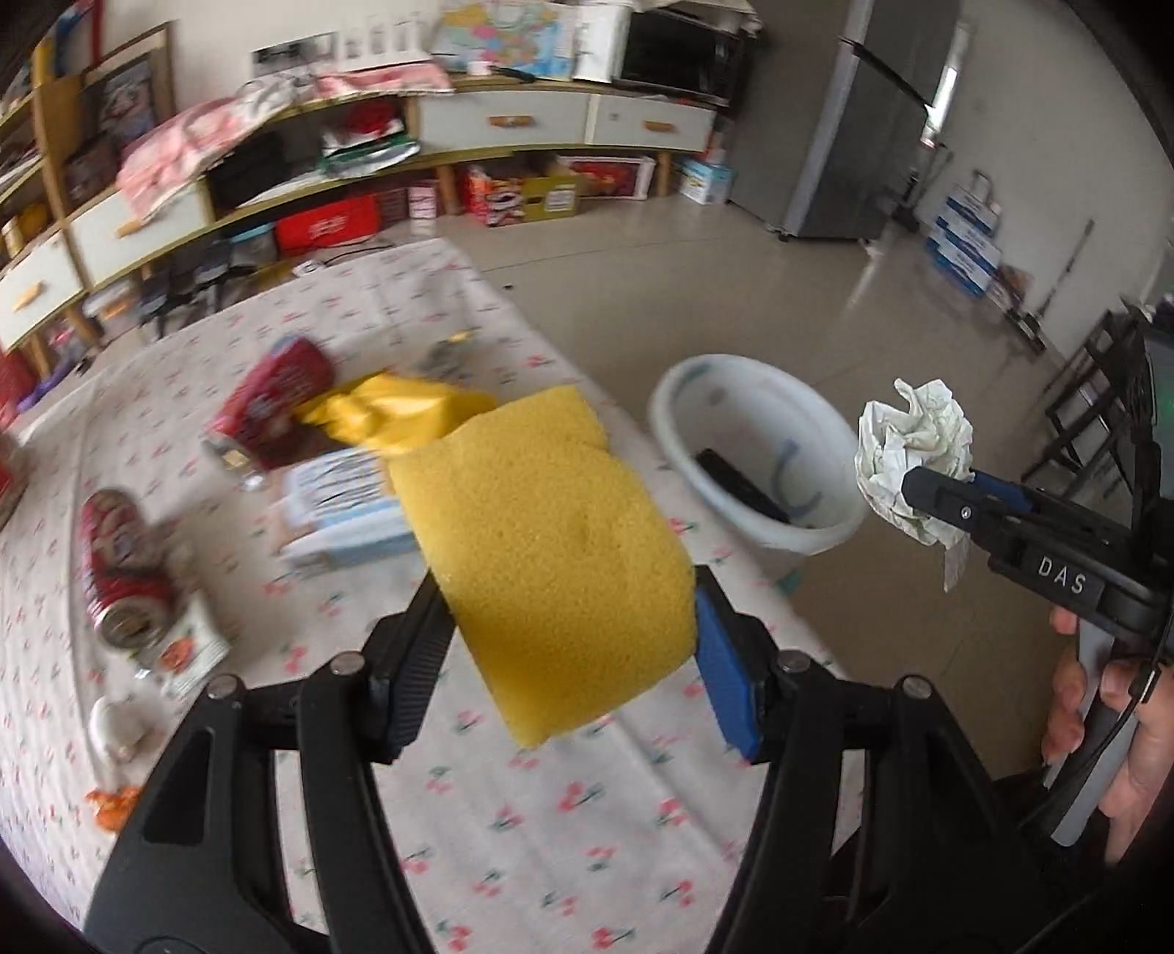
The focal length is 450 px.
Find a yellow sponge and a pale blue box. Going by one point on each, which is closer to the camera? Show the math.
Yellow sponge: at (551, 544), depth ≈ 10.4 cm
Pale blue box: at (345, 507), depth ≈ 18.5 cm
Depths: 10.4 < 18.5
Closer to the camera: yellow sponge
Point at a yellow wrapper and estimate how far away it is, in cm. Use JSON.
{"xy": [389, 415], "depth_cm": 21.1}
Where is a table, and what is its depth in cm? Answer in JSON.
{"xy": [514, 808], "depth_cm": 14.8}
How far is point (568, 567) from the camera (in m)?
0.10
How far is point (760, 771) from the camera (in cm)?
16.3
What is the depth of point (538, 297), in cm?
90.1
